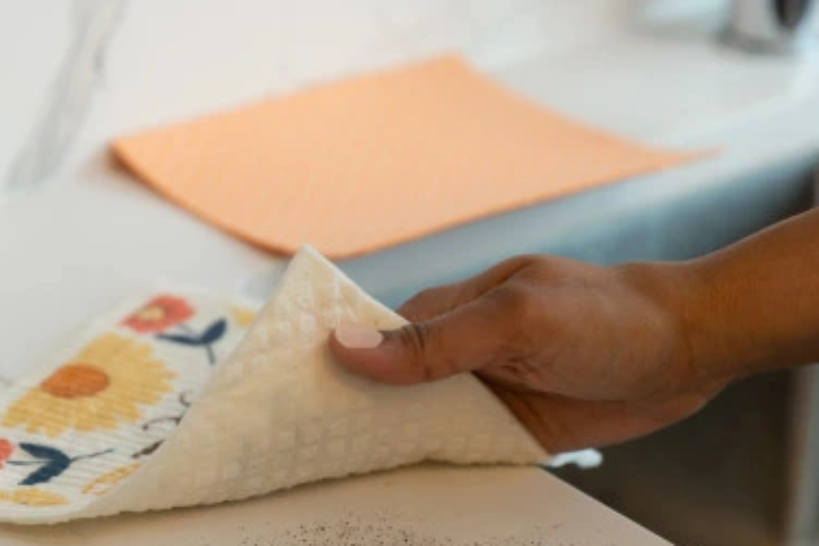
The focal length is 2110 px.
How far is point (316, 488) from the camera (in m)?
0.595
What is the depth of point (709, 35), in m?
0.955
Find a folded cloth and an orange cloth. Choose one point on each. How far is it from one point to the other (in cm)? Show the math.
Folded cloth: pixel (201, 412), depth ≈ 56.9 cm
Orange cloth: pixel (380, 157), depth ≈ 79.6 cm
Difference in the image plane ≈ 10.9 cm
Depth difference = 79.6 − 56.9 = 22.7 cm
Total distance = √(difference in the image plane² + depth difference²) = √(10.9² + 22.7²) = 25.2 cm
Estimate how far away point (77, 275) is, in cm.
71.8
